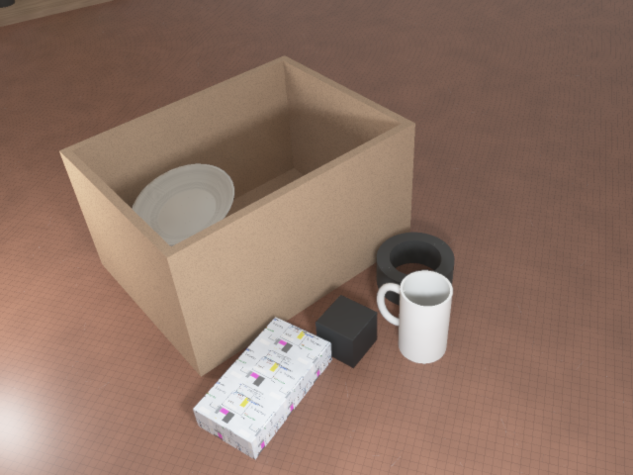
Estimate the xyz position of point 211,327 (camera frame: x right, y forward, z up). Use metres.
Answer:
(-0.136, 0.853, -0.116)

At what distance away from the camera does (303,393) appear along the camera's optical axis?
33.45 inches

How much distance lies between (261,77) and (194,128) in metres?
0.14

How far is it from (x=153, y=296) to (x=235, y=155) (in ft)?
1.09

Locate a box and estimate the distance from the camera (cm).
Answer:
[263, 387], 82.4 cm

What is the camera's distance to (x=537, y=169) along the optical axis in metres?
1.19

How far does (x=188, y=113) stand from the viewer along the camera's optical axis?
1019 mm

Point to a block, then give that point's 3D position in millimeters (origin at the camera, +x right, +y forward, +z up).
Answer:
(348,330), at (42, 859, -120)

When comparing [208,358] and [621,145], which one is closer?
[208,358]

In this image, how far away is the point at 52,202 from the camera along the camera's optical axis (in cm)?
120.3

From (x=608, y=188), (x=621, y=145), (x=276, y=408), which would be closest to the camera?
(x=276, y=408)

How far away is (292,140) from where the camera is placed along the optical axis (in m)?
1.19

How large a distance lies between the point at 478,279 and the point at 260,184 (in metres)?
0.43

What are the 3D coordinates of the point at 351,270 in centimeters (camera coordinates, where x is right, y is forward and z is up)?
(5.3, 100.2, -5.0)

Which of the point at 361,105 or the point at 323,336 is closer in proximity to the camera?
the point at 323,336

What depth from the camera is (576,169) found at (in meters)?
1.19

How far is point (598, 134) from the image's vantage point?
49.78 inches

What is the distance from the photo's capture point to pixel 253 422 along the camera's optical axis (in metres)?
0.79

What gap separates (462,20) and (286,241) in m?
1.07
